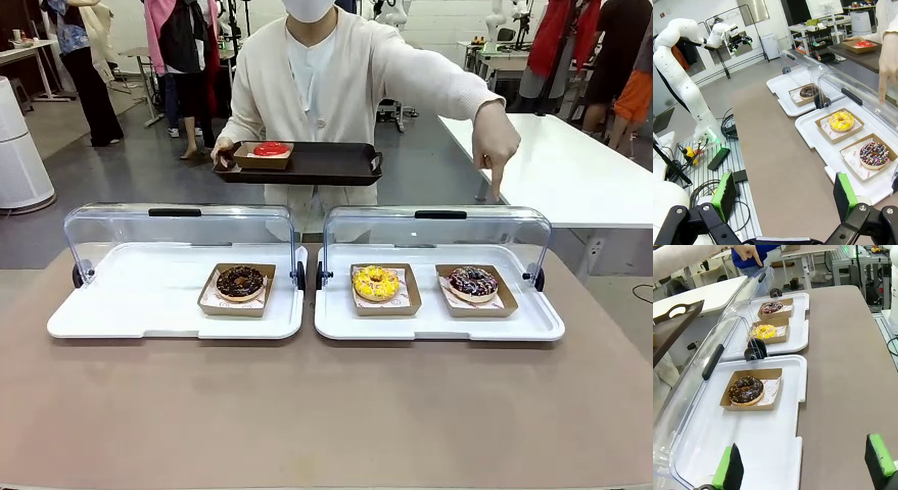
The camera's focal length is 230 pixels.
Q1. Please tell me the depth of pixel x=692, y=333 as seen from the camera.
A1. 185.3 centimetres.

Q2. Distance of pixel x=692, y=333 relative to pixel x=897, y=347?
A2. 157.3 centimetres.

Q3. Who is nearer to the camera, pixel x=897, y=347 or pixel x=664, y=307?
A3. Pixel x=897, y=347.

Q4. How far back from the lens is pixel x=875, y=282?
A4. 266.3 centimetres.

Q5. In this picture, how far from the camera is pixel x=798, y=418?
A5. 51.4 centimetres.

